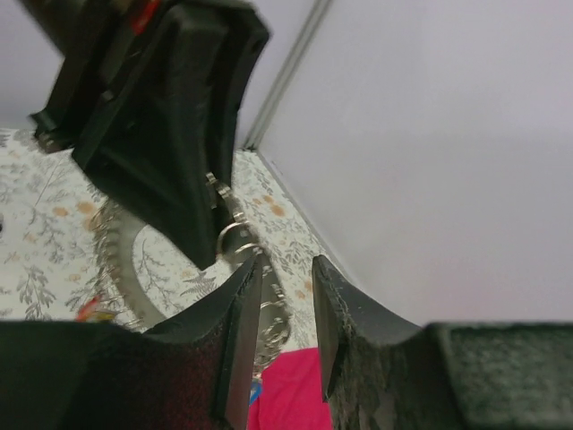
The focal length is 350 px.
Input: how far is the red cloth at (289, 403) away from the gripper tips
I need it in cm. Return JSON.
Output: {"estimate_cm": 41.3}
